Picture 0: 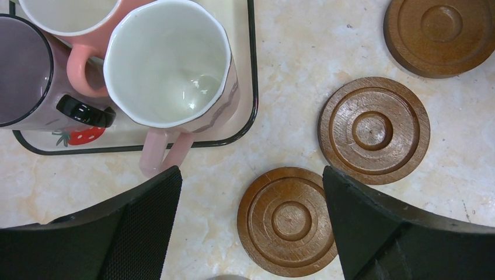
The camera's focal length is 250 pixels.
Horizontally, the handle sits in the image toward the left.
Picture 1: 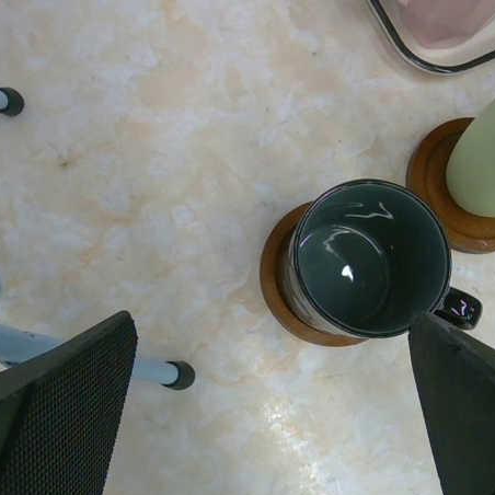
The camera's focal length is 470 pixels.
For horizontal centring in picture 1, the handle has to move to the left.
